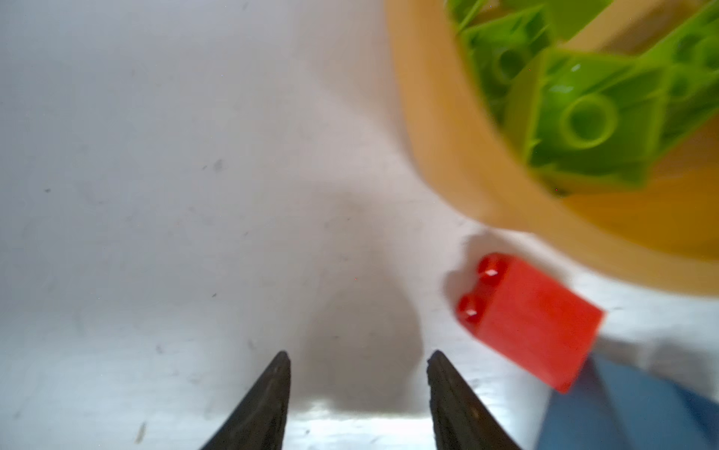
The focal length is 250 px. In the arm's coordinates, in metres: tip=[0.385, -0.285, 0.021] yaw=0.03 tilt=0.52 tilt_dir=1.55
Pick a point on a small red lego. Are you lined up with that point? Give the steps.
Small red lego: pixel (529, 319)
Going straight down, the gripper lands at: (355, 353)
Gap right in the picture ≈ 0.064 m
Gap up in the picture ≈ 0.016 m
Picture right, in the arm's axes = (cos(yaw), sin(yaw)) = (cos(0.03), sin(0.03)) = (1.000, 0.030)
Picture up, in the arm's axes = (-sin(yaw), cos(yaw)) = (-0.030, 1.000)
Move = gap right * picture right + gap up * picture up = 0.064 * (1.000, 0.030) + 0.016 * (-0.030, 1.000) = (0.064, 0.018) m
New position = tip + move = (0.385, -0.285) + (0.064, 0.018) = (0.449, -0.267) m
Length of the move = sqrt(0.064^2 + 0.018^2) = 0.066 m
Lined up (within 0.02 m)? 0.066 >= 0.02, so no
